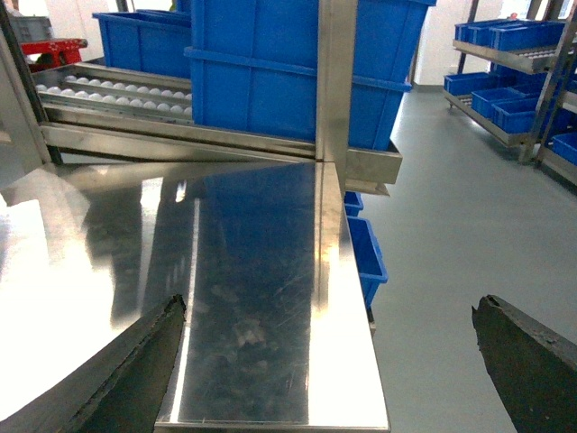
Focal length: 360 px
[request] Work out how far the surface at <324, 83> is from the camera's viewpoint.
[reply] The estimated depth of the surface at <324, 83> from the camera is 67.6 centimeters.
[request] Depth of the surface at <408, 53> from the viewer?
[reply] In this image, the depth of the surface at <408, 53> is roughly 71.5 centimeters.
[request] Ranking the surface at <228, 34> and the surface at <88, 81> by distance from the camera, which comes out farther?
[reply] Of the pair the surface at <228, 34> and the surface at <88, 81>, the one farther out is the surface at <88, 81>.
[request] Compare the depth of the surface at <268, 271> and the surface at <370, 78>; which is closer to the camera?
[reply] Between the surface at <268, 271> and the surface at <370, 78>, the one more in the foreground is the surface at <268, 271>.
[request] From where this photo was taken, how far away is the surface at <28, 106>?
[reply] Seen from the camera, the surface at <28, 106> lies at a depth of 71.5 centimeters.
[request] Estimate the true distance between the surface at <28, 106> and the surface at <324, 83>.
[reply] The surface at <324, 83> lies at a distance from the surface at <28, 106> of about 58.7 centimeters.
